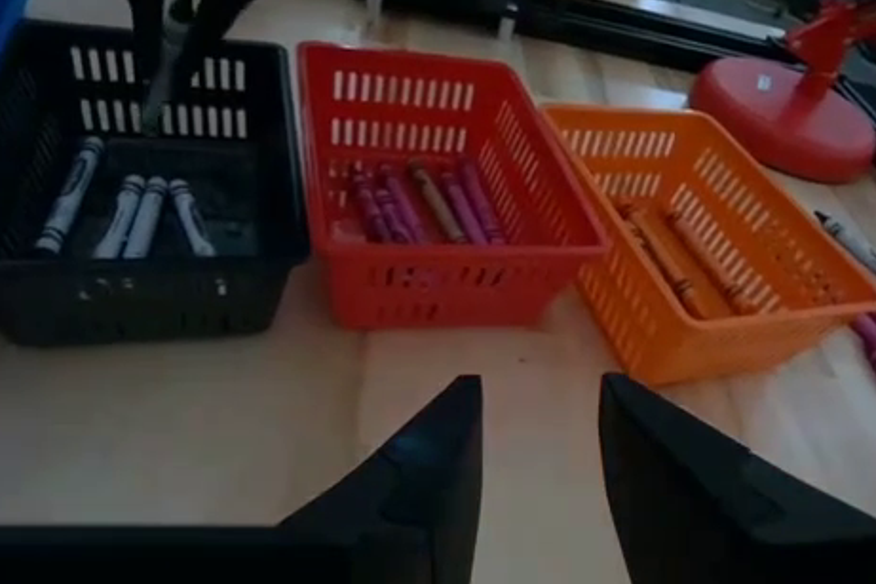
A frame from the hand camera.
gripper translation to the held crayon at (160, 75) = left by 13.8 centimeters, up by 5.2 centimeters and forward by 15.7 centimeters
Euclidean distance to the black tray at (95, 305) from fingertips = 16.4 centimeters
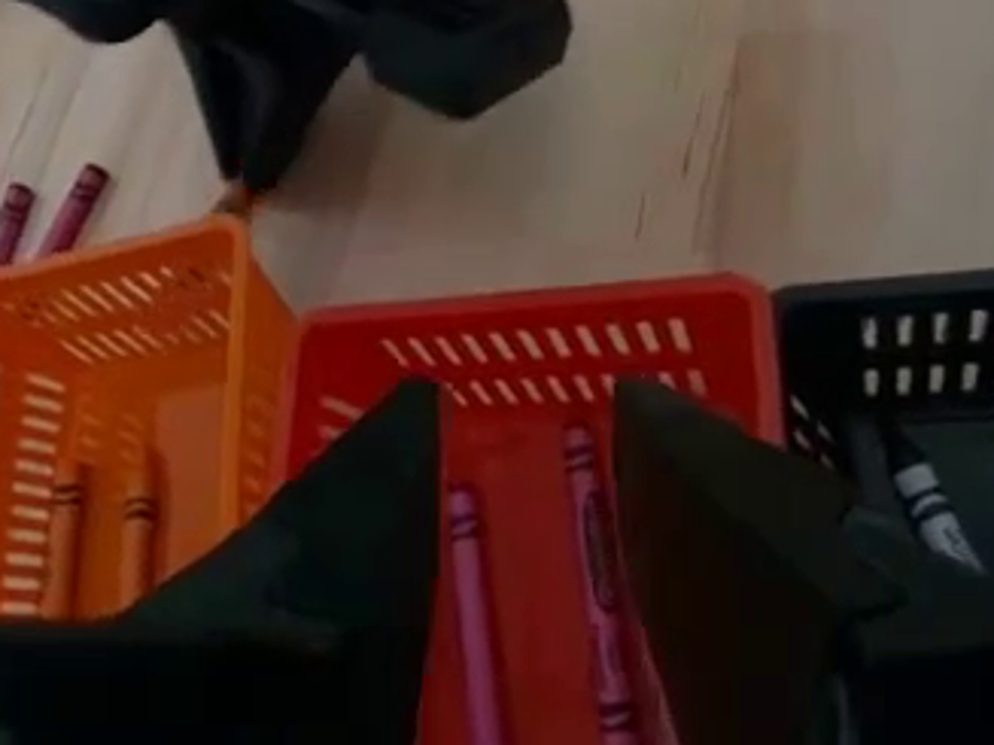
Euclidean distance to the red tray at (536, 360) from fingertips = 13.6 centimeters
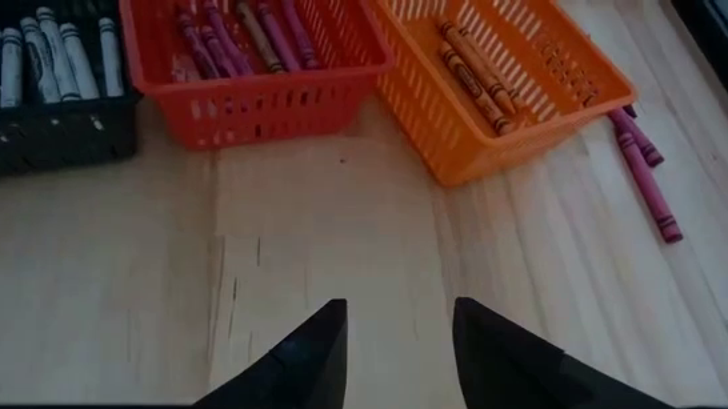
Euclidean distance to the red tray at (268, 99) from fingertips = 13.2 centimeters
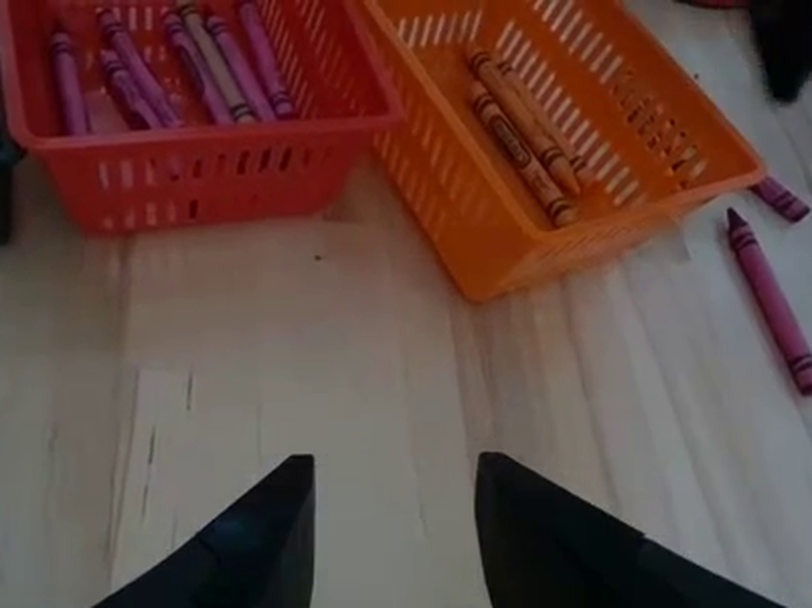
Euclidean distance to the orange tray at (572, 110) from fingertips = 24.4 centimeters
